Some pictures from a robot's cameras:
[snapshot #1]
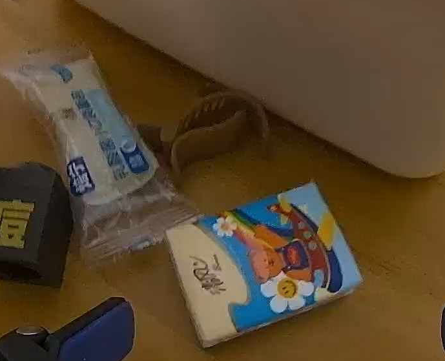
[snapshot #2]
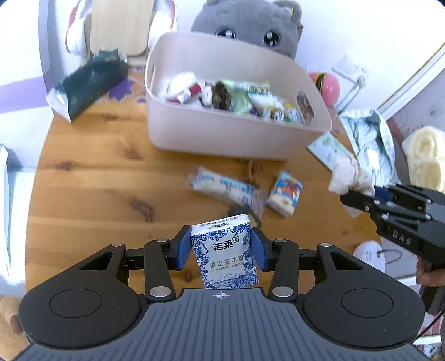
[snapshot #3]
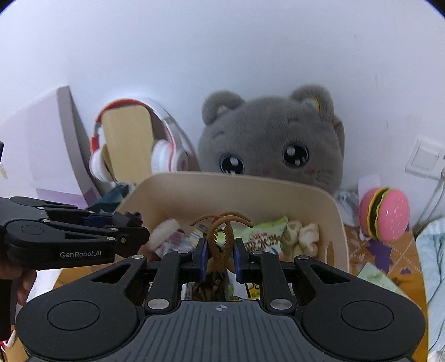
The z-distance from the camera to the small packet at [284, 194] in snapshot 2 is 333 mm.
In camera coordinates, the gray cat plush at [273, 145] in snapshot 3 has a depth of 306 mm.
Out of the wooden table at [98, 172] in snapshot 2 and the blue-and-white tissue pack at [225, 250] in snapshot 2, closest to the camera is the blue-and-white tissue pack.
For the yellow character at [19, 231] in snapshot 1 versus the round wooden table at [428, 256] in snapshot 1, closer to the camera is the yellow character.
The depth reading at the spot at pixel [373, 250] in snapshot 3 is 305 mm.
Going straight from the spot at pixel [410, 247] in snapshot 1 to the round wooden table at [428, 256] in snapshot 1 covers 9 mm.
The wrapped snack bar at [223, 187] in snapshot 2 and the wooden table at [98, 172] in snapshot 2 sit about 192 mm from each other.
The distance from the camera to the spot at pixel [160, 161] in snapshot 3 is 368 mm.
